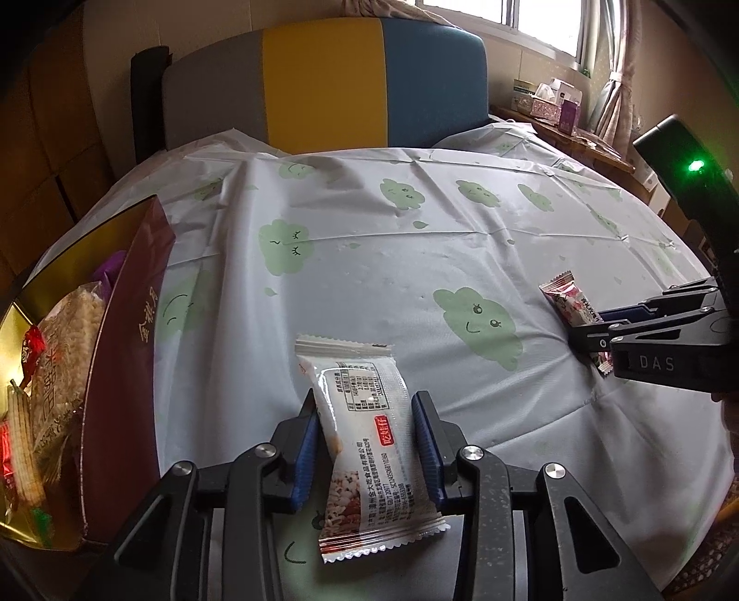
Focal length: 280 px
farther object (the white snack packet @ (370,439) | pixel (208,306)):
pixel (208,306)
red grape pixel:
Not visible
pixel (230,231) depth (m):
0.204
